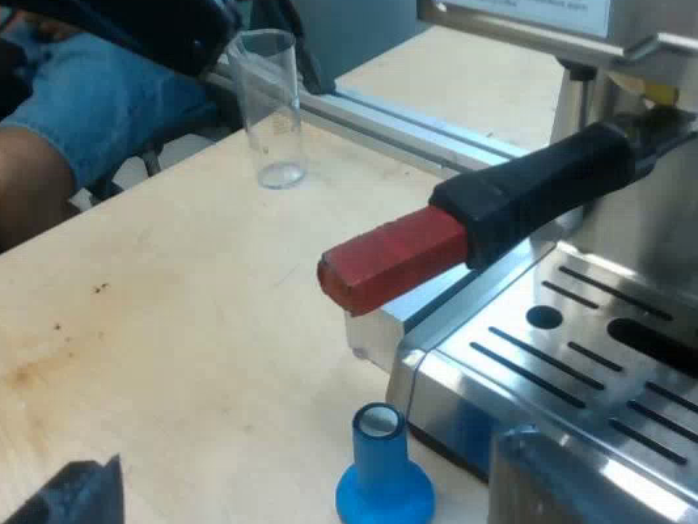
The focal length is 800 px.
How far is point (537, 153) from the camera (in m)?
0.29
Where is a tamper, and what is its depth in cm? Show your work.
Position in the image: (383, 497)
Edges: (342, 474), (426, 474)
Size in pixels = 426 - 342 = 84 px
Actual size: about 4.3 cm
Distance from the camera = focal length * actual size / size in pixels = 800 * 4.3 / 84 = 41.0 cm
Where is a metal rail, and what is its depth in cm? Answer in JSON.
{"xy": [423, 138], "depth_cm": 63.7}
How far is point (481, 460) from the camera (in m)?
0.41
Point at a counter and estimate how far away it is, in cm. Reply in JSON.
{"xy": [161, 345], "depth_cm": 53.5}
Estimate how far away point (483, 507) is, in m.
0.41
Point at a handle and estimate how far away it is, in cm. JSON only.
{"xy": [542, 181], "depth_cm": 27.6}
